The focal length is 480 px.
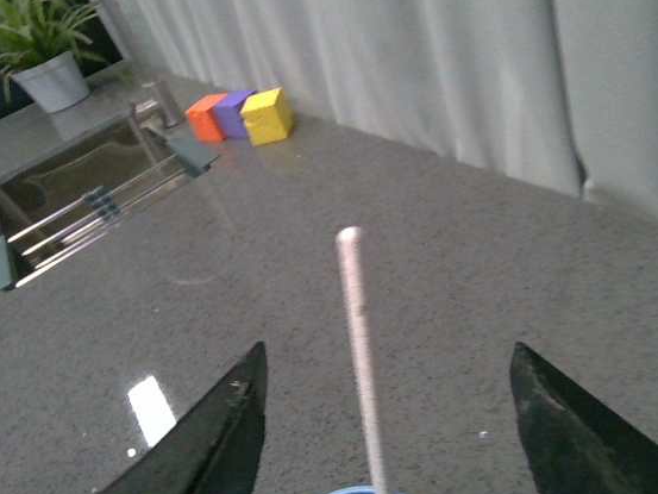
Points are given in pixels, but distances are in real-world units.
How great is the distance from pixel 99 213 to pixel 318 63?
0.422 metres

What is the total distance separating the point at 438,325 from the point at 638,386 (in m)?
0.140

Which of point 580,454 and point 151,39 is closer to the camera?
point 580,454

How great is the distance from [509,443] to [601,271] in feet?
0.542

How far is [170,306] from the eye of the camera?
19.90 inches

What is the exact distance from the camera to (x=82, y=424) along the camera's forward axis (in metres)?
0.414

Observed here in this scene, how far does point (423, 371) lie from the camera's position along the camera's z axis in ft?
1.145

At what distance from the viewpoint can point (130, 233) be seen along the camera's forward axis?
0.667 m

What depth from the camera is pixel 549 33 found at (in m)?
0.355

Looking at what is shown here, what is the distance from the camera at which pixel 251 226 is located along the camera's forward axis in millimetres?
578

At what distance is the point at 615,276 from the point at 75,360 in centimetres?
50.6

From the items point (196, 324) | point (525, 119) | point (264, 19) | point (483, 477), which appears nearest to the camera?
point (483, 477)

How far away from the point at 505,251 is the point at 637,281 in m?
0.104

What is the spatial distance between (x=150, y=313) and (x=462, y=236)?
332 millimetres

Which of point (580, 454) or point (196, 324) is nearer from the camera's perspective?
point (580, 454)

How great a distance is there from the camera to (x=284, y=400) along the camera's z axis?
14.42 inches

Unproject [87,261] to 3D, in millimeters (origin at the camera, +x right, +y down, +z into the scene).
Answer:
(-325, 19, 644)

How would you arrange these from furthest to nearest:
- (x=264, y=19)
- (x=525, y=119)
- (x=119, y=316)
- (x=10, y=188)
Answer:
(x=10, y=188)
(x=264, y=19)
(x=119, y=316)
(x=525, y=119)

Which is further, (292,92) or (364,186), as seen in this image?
(292,92)

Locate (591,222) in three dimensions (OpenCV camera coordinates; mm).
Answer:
(233, -22, 411)

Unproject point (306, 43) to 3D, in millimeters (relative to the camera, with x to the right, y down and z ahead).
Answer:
(-30, -275, 641)

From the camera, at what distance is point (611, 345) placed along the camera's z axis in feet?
1.037

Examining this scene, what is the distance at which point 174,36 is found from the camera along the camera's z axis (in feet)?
3.297
